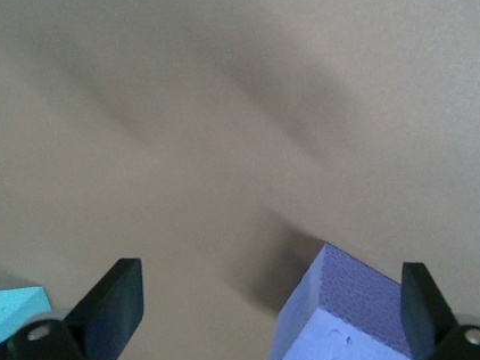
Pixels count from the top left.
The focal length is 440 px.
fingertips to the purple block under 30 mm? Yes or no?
No
